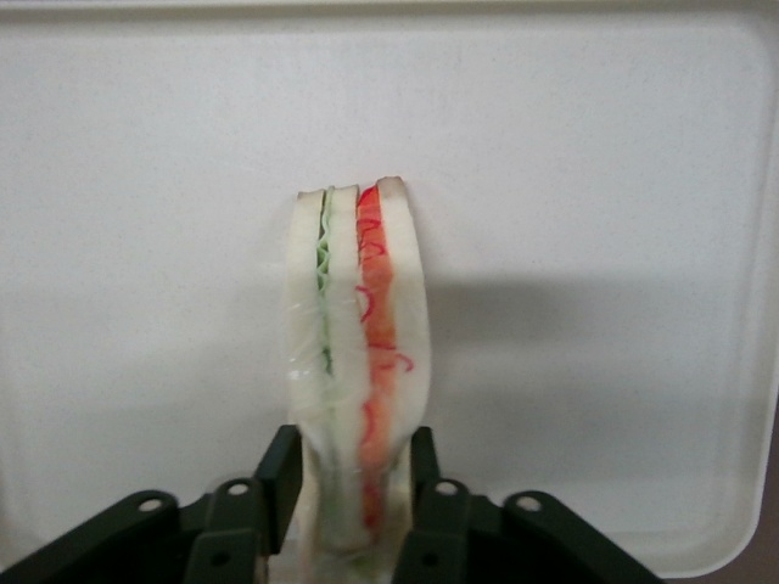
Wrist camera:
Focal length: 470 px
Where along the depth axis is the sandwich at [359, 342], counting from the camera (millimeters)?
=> 151 millimeters
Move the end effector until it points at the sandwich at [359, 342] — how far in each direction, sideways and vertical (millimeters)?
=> Right: 2 millimeters, up: 40 millimeters
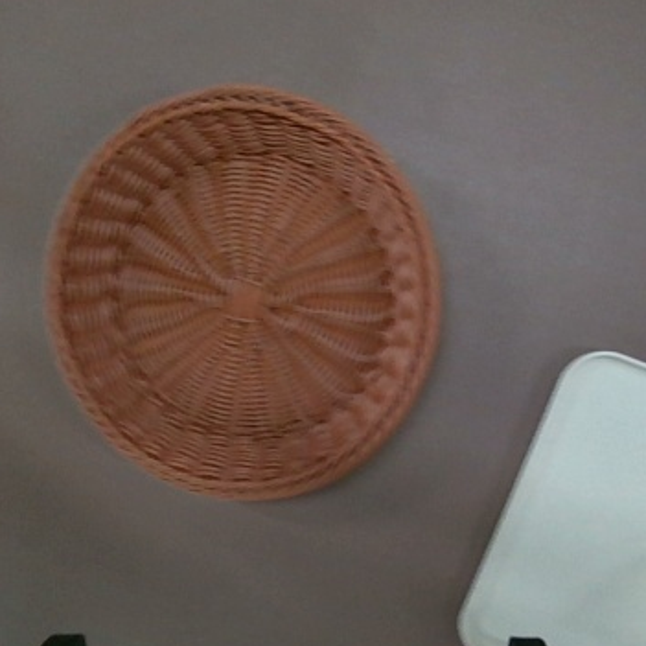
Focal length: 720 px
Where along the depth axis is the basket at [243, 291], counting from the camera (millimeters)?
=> 549 millimeters
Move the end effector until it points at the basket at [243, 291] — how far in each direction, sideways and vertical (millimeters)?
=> Left: 72 millimeters, up: 82 millimeters
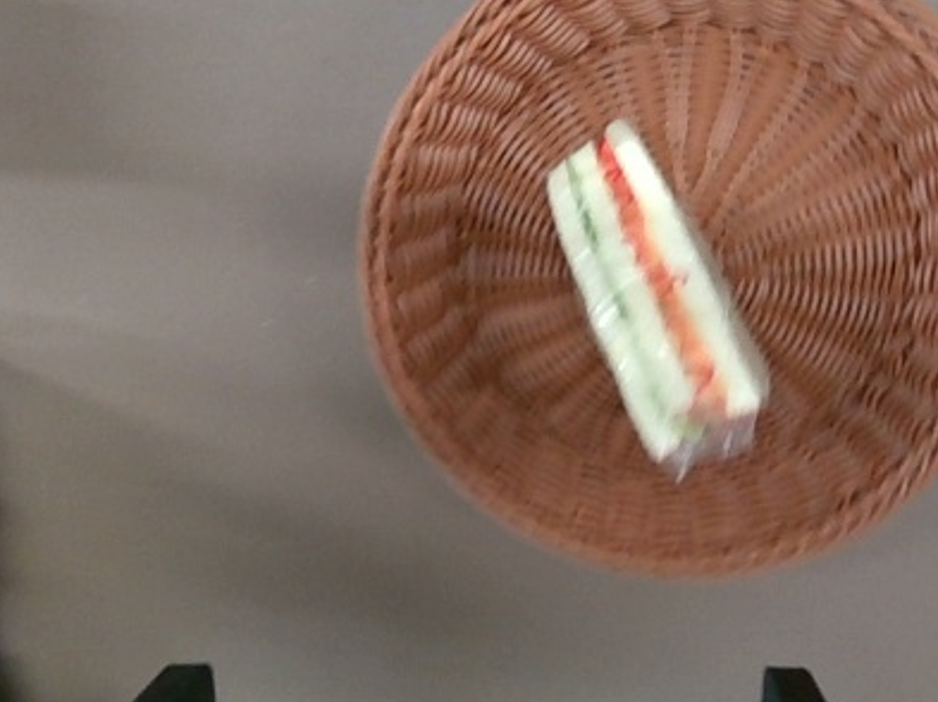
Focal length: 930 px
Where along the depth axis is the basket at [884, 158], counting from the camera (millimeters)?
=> 421 millimeters
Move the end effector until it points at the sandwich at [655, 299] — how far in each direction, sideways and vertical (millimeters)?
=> Right: 49 millimeters, up: 50 millimeters
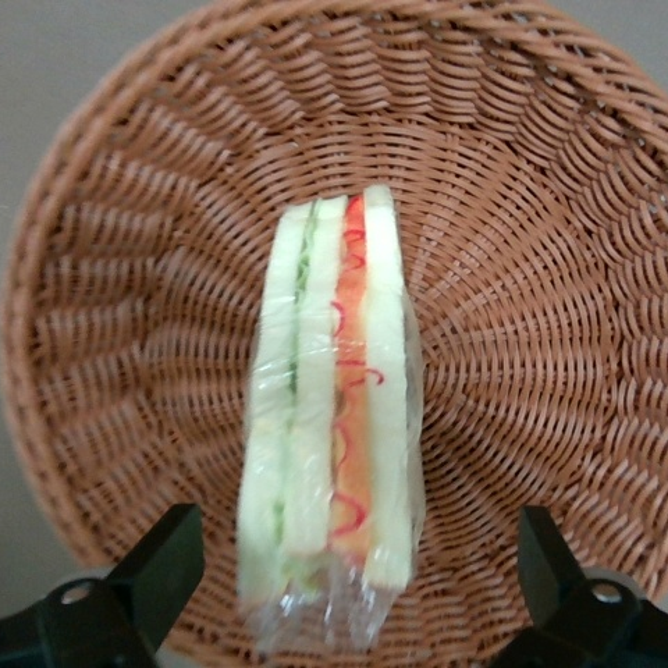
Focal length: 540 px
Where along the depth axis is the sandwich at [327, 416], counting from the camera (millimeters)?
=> 158 millimeters
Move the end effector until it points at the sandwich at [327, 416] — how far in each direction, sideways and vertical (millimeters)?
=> Left: 10 millimeters, up: 31 millimeters
